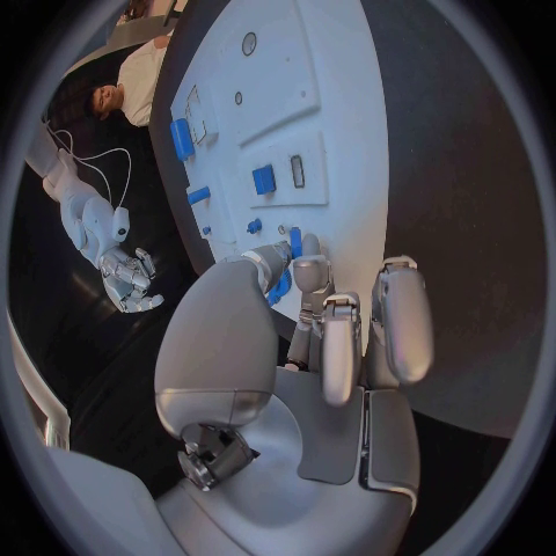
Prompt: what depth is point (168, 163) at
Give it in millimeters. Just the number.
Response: 374

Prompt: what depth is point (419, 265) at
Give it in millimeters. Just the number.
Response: 103

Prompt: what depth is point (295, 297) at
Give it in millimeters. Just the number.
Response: 229

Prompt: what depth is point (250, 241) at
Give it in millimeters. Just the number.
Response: 249

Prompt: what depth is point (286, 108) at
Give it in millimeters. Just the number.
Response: 107

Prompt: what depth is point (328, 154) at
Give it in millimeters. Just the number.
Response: 114

